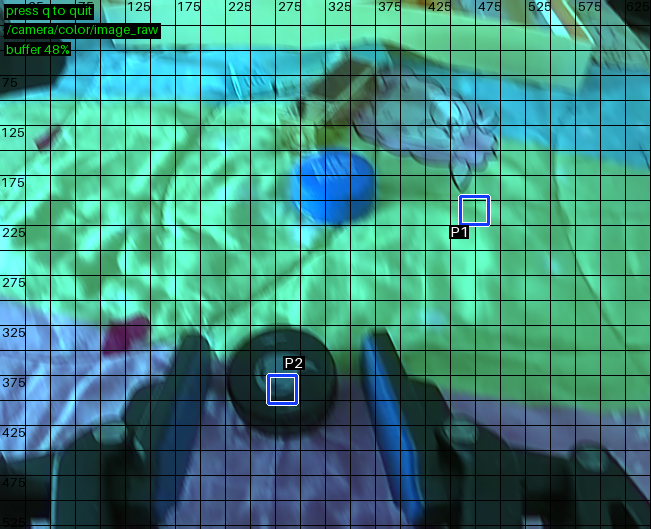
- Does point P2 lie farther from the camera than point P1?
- no
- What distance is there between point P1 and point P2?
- roughly 10 cm
